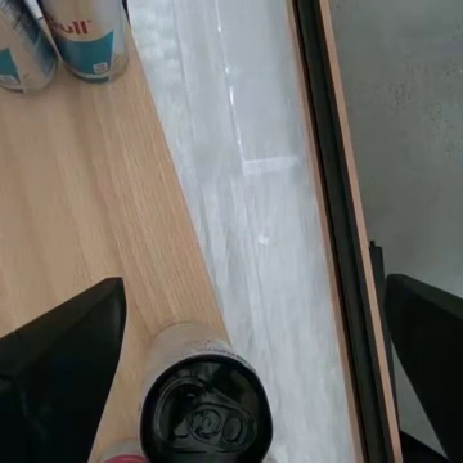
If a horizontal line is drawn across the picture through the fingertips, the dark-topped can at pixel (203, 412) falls below it.
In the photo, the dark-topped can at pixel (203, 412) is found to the left of the gripper.
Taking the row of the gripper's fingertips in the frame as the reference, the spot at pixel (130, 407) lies below it.
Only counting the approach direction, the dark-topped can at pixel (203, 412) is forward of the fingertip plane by 3.2 centimeters.
